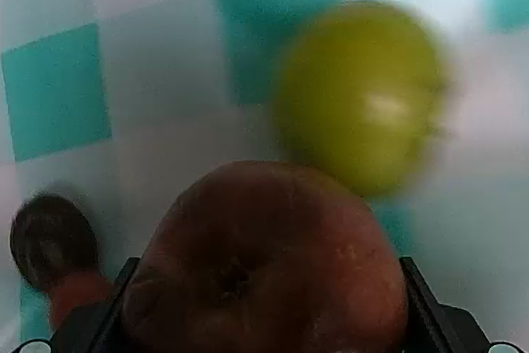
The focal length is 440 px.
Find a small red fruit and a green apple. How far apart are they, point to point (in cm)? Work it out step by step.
Small red fruit: at (77, 292), depth ~ 13.8 cm
Green apple: at (360, 95), depth ~ 11.5 cm
Offset across the image ~ 11.1 cm
Depth offset = 13.8 - 11.5 = 2.3 cm
Distance = sqrt(offset across the image**2 + depth offset**2) = sqrt(11.1**2 + 2.3**2) = 11.3 cm
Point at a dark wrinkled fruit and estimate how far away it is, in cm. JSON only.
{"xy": [51, 243], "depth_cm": 16.0}
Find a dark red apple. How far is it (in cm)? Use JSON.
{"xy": [267, 295], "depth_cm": 7.3}
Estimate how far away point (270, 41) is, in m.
0.172
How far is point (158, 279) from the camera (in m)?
0.083
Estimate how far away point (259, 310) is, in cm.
7.2
